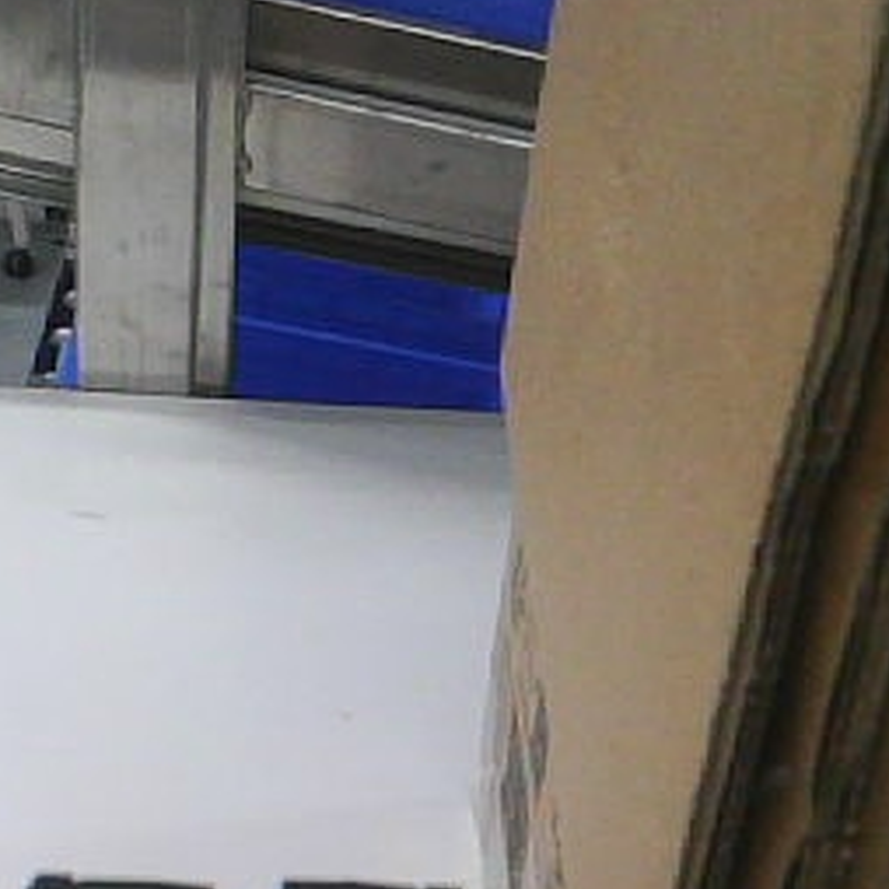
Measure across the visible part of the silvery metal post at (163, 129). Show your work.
Actual size ≈ 5.9 cm
Edge pixels: (78, 129), (236, 129)
Size in the image = 236 - 78 = 158 px
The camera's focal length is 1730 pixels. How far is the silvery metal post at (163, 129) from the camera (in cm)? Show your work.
Depth = focal length * actual size / size in the image = 1730 * 5.9 / 158 = 64.6 cm
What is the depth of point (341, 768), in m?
0.456
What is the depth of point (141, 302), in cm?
67.5
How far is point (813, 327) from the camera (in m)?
0.129
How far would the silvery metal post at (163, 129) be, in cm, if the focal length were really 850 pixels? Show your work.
Depth = focal length * actual size / size in the image = 850 * 5.9 / 158 = 31.7 cm
